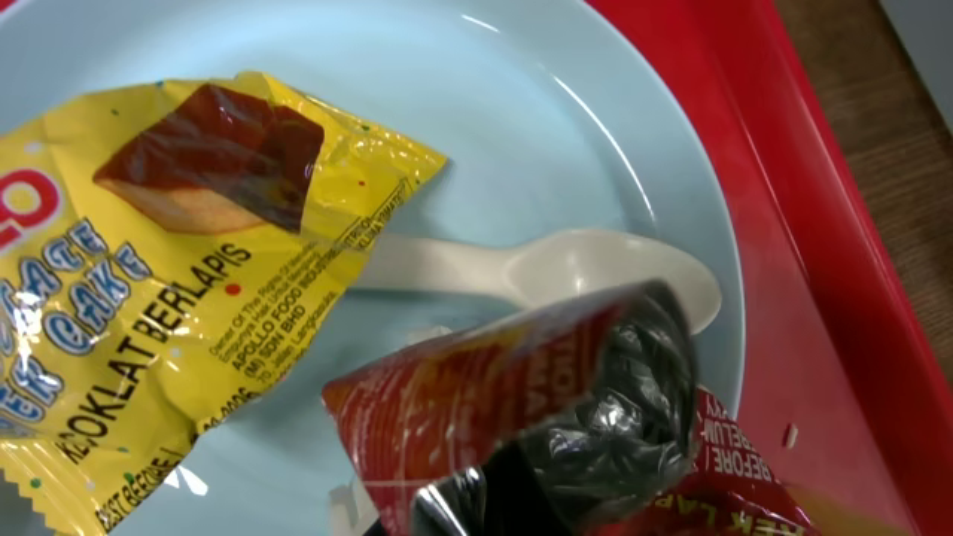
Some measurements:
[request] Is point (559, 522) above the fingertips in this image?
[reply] no
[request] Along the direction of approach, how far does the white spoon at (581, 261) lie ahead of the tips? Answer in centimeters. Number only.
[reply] 4.1
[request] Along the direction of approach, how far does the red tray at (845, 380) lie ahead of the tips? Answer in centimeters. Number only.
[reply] 4.6
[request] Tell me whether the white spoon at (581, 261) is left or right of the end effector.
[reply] right
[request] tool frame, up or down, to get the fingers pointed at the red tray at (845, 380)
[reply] down
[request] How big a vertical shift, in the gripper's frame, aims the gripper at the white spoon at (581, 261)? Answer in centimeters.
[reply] 2.0 up
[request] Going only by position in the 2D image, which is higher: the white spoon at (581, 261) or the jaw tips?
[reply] the white spoon at (581, 261)
